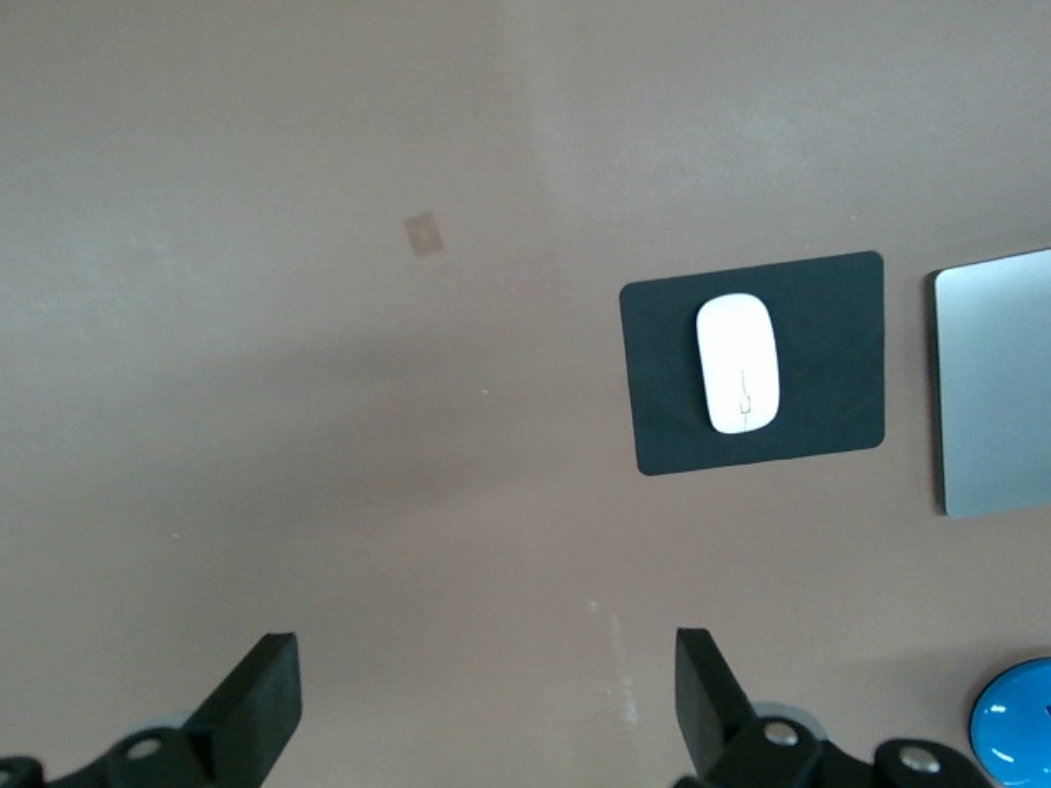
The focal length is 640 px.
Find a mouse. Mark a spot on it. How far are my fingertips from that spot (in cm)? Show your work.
Where the fingertips would meet: at (490, 641), depth ≈ 16.4 cm
Mouse: at (738, 360), depth ≈ 50.1 cm
Forward = object depth − fingertip depth = 50.1 − 16.4 = 33.7 cm
Right of the fingertips ≈ 17.4 cm
Down from the fingertips ≈ -9.4 cm
Straight-line distance = √(forward² + right² + down²) = √(33.7² + 17.4² + (-9.4)²) = 39.1 cm
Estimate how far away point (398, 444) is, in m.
0.538
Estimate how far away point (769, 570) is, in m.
0.561
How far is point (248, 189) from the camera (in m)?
0.489
